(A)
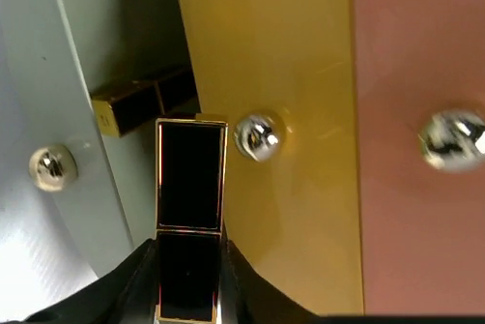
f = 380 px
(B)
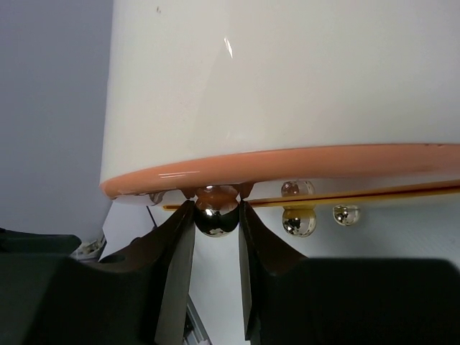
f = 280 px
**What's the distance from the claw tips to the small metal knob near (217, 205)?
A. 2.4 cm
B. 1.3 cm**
A. 2.4 cm

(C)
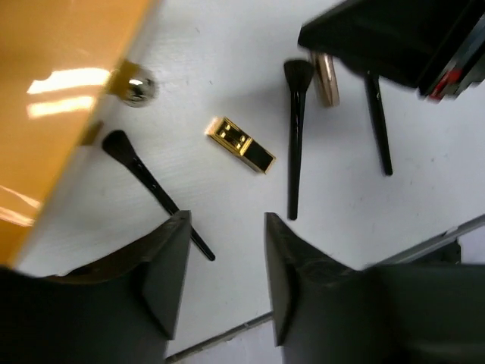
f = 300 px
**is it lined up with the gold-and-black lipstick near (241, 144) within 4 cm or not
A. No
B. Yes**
A. No

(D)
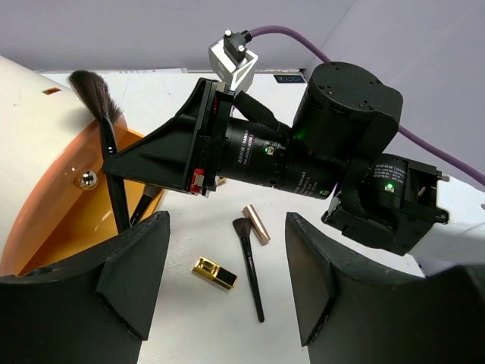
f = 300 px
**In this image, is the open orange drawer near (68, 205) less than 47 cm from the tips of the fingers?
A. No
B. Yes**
B. Yes

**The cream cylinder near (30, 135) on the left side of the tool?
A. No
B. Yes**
B. Yes

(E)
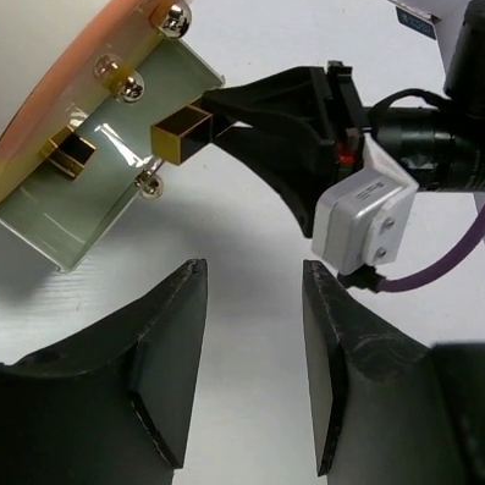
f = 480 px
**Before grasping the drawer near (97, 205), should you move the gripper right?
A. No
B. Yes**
A. No

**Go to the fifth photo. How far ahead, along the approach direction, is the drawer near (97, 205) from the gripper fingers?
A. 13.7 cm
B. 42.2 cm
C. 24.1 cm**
A. 13.7 cm

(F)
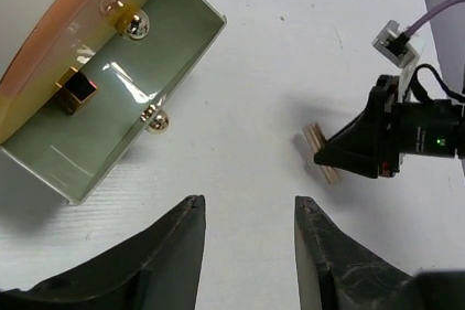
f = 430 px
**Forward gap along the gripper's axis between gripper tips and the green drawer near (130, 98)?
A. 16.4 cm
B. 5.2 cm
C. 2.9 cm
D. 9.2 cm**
A. 16.4 cm

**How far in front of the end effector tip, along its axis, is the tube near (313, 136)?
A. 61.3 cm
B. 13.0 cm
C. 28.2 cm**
C. 28.2 cm

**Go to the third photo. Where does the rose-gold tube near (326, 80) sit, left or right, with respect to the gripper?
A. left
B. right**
B. right

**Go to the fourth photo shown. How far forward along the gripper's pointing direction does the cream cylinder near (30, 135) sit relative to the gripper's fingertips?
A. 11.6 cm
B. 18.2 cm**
A. 11.6 cm

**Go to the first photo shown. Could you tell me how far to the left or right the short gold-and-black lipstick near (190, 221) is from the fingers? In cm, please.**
0.2 cm right

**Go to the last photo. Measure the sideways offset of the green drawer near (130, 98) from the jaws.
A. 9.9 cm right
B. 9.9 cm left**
B. 9.9 cm left

